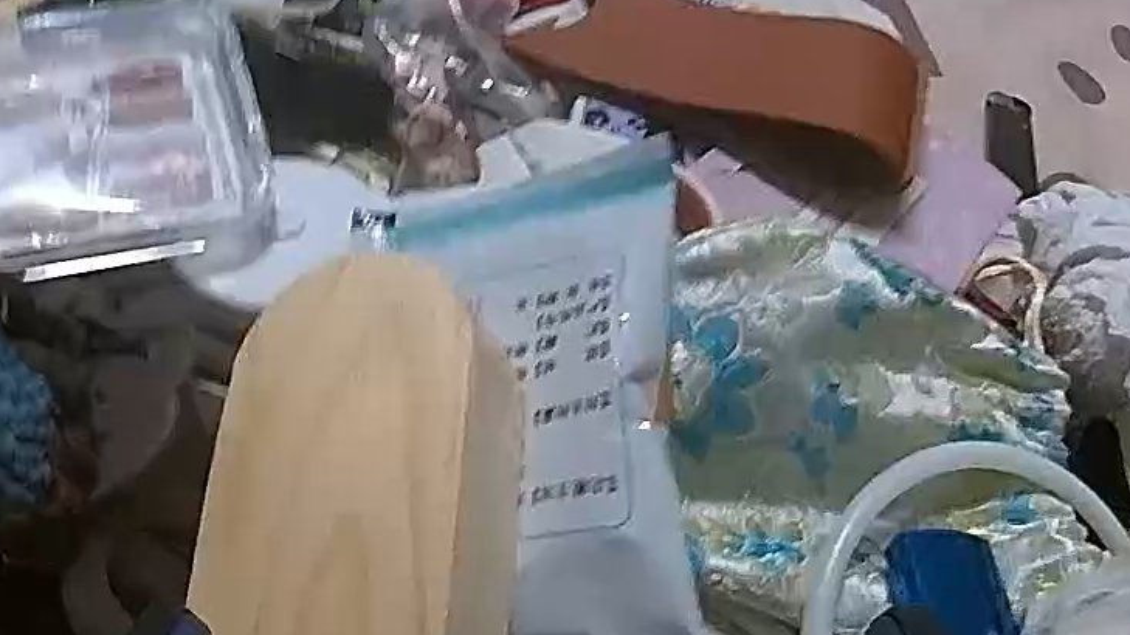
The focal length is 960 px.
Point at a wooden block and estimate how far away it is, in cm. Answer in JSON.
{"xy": [355, 544], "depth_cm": 12.8}
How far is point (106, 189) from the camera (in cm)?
18.5
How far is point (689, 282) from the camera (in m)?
0.171
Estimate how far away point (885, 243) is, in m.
0.214
